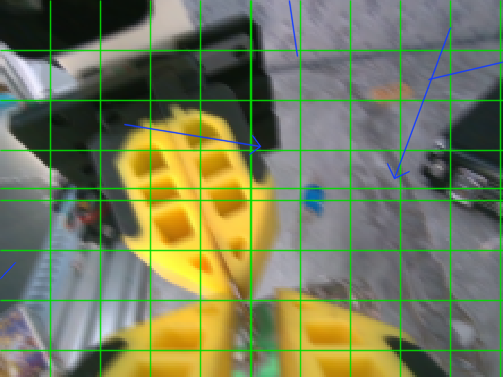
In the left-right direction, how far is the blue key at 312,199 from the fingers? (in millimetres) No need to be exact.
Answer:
right: 74 mm
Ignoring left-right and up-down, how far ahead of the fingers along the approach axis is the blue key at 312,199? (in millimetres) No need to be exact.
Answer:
269 mm
